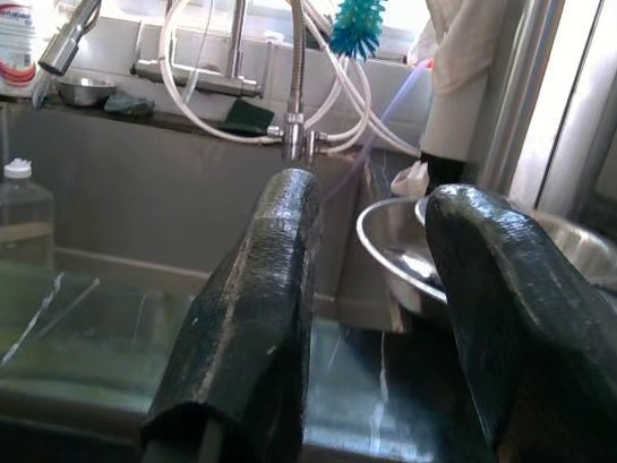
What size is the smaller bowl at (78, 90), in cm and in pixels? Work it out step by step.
Real size: about 7.5 cm
Opposite edges: (57, 88), (110, 95)
Size in pixels = sqrt((110 - 57)^2 + (95 - 88)^2) = 53 px
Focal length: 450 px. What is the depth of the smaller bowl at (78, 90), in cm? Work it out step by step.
Distance = focal length * real size / size in pixels = 450 * 7.5 / 53 = 63.7 cm
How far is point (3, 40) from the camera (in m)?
0.61
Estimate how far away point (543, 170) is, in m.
0.42
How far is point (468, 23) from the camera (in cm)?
49.4
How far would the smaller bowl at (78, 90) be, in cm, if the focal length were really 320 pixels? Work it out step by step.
Distance = focal length * real size / size in pixels = 320 * 7.5 / 53 = 45.3 cm
